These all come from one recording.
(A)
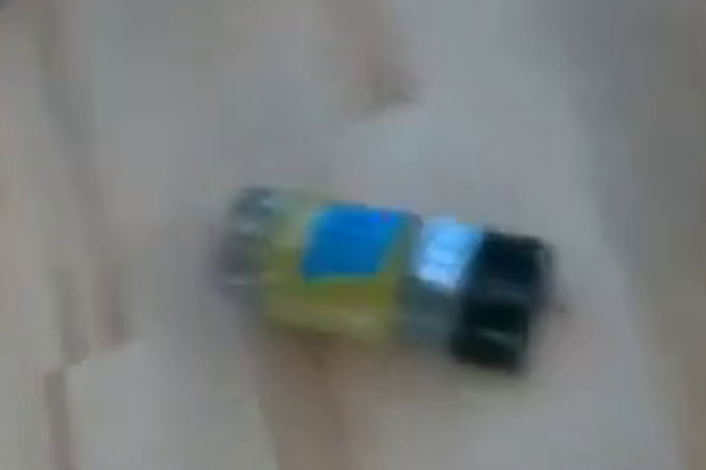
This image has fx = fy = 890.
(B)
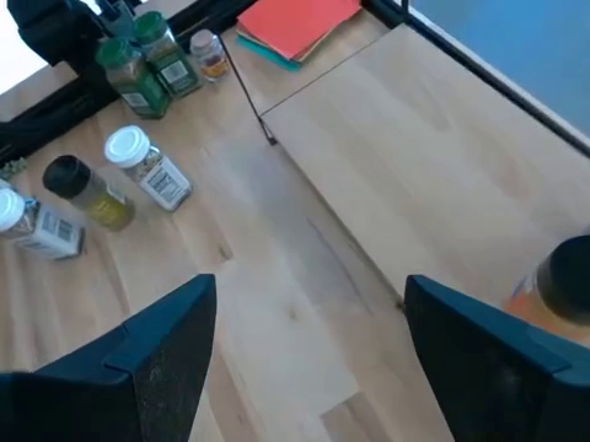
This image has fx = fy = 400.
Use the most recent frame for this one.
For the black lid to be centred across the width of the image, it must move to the right.
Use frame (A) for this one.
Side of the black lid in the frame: right.
